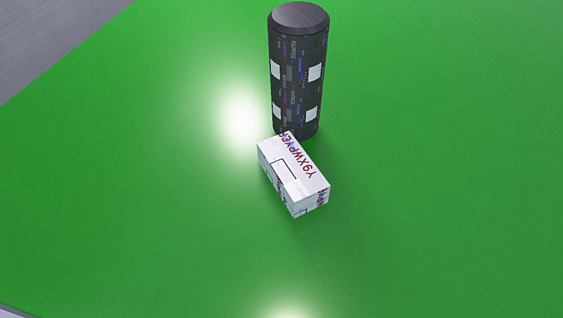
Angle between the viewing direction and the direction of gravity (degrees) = 39
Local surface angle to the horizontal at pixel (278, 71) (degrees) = 90
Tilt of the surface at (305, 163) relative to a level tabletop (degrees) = 0
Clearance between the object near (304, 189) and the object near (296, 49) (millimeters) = 8
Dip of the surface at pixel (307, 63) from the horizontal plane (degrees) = 90
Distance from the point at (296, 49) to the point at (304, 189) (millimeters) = 119
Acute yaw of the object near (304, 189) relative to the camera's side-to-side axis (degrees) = 62
